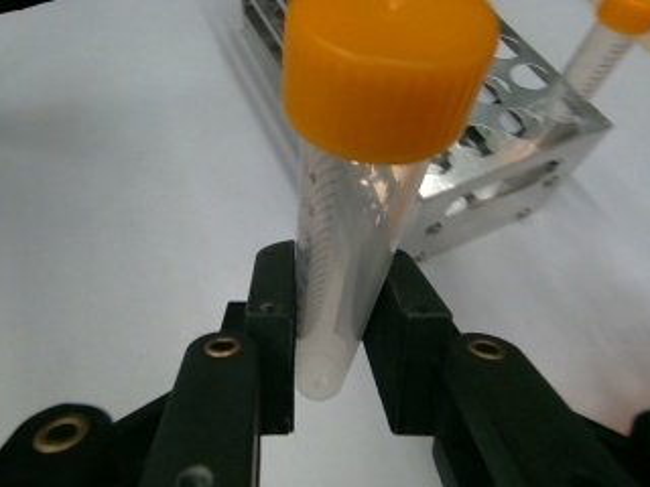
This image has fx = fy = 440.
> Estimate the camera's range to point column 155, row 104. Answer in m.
0.307
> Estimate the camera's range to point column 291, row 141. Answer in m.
0.296
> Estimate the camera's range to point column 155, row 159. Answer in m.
0.284
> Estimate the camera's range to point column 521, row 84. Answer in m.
0.227
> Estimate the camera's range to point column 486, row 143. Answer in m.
0.204
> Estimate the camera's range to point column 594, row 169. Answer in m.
0.294
